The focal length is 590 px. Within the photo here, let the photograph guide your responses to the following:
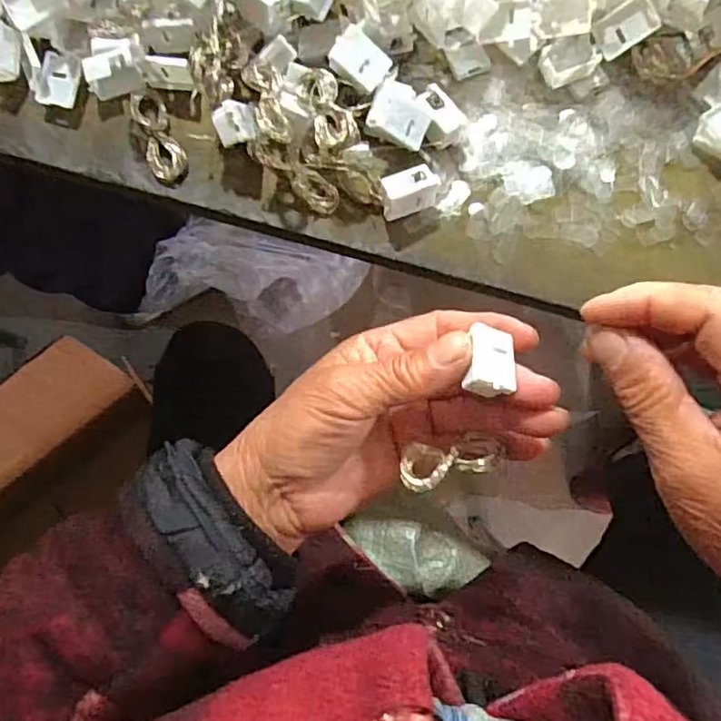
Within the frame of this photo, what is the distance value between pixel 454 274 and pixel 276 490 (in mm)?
135

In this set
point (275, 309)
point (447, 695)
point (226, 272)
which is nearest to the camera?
point (447, 695)

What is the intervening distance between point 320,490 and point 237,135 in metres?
0.170

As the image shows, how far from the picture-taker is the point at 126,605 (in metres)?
0.232

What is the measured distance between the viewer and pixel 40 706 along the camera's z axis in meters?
0.223

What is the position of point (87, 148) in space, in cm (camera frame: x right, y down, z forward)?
(-14.2, -11.0, 30.4)

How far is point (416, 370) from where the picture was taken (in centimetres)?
23.5

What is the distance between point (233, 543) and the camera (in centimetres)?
23.5

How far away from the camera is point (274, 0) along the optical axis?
0.274 m

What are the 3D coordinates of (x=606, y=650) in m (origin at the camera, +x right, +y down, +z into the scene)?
(0.160, 0.189, 0.381)

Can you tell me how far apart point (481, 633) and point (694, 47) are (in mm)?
324

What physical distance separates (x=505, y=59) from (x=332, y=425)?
0.214m

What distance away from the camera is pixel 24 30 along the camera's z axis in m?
0.295

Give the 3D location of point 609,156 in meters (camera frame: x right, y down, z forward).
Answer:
(0.126, -0.103, 0.297)

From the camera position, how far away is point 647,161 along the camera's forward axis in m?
0.298

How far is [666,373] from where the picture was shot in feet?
0.682

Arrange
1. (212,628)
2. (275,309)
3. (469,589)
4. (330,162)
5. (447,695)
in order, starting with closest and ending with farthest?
(447,695), (212,628), (330,162), (469,589), (275,309)

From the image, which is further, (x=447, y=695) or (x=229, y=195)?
(x=229, y=195)

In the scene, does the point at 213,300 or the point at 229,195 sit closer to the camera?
the point at 229,195

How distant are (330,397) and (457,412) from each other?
6.3cm

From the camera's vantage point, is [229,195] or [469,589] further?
[469,589]

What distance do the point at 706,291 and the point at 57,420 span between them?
0.814 meters

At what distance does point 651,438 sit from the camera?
20.8 cm
